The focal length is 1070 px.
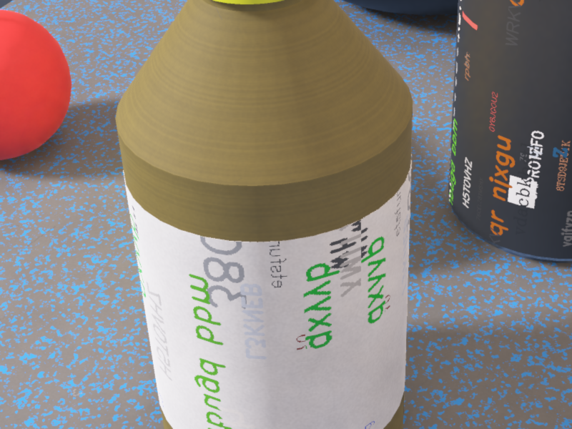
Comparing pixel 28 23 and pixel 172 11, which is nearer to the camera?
pixel 28 23

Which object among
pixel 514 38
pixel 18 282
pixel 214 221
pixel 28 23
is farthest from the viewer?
pixel 28 23

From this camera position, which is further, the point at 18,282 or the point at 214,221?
the point at 18,282

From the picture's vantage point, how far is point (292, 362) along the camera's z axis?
25.0cm

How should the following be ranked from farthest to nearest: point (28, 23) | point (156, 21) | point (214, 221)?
point (156, 21), point (28, 23), point (214, 221)

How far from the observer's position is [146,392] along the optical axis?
31.7 cm

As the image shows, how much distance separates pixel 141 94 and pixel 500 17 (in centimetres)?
12.8

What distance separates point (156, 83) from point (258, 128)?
0.028m

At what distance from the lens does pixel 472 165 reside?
0.354m

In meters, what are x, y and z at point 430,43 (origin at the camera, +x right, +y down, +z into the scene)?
(0.067, -0.079, 0.494)

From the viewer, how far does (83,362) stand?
0.329 metres

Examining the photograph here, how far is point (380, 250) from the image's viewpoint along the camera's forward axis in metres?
0.245

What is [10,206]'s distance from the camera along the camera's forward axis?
0.400m

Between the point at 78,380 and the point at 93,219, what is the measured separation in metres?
0.084

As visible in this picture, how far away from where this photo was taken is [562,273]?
354 millimetres

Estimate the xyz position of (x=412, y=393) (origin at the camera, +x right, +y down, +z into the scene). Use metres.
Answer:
(0.037, 0.052, 0.312)

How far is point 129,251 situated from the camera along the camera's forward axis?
1.227ft

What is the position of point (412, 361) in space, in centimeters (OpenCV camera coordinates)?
(3.8, 4.4, 32.3)

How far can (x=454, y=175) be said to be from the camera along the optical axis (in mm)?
370

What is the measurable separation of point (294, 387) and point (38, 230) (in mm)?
164

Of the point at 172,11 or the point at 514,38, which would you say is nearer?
the point at 514,38

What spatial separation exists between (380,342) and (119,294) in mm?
122

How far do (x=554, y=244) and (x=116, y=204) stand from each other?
0.159m
